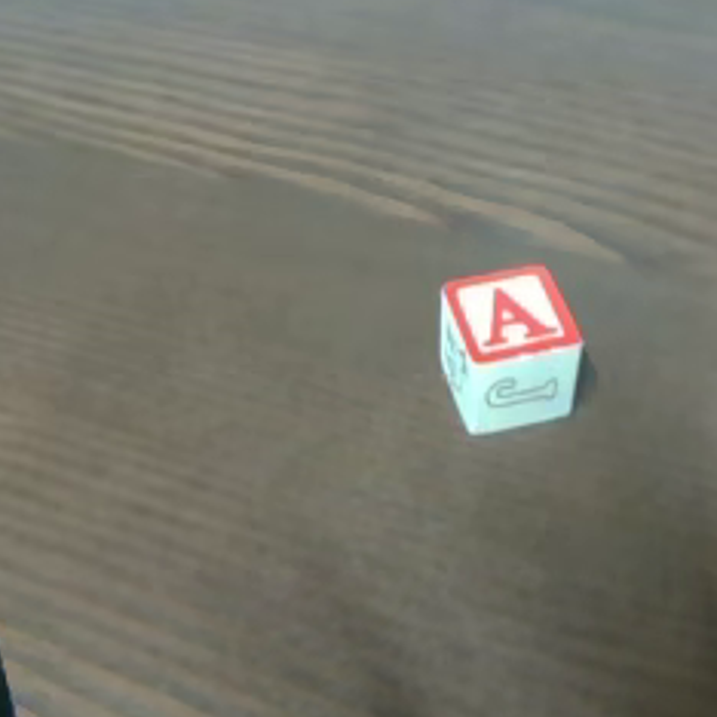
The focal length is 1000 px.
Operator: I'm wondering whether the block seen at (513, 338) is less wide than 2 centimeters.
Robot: No.
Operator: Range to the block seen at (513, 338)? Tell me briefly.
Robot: Close to 25.2 centimeters.
